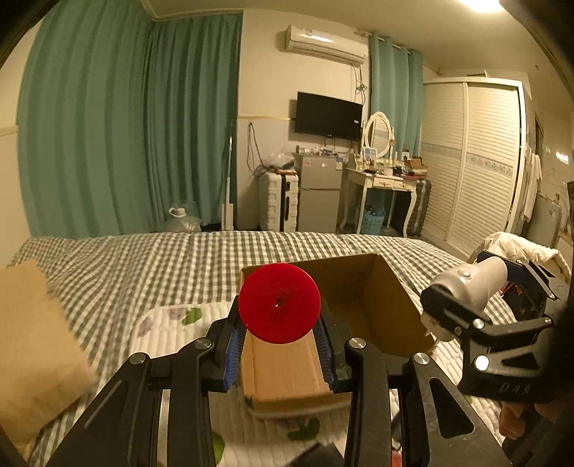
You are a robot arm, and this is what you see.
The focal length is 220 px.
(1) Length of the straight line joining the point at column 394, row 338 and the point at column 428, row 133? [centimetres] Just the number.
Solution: 287.1
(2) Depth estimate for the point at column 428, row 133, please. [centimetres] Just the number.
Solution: 200.5
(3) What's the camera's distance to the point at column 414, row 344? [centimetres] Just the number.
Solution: 22.4
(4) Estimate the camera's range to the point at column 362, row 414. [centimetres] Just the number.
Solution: 4.6
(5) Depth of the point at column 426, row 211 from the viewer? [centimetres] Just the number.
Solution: 225.0
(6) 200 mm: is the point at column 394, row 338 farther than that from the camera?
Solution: Yes.
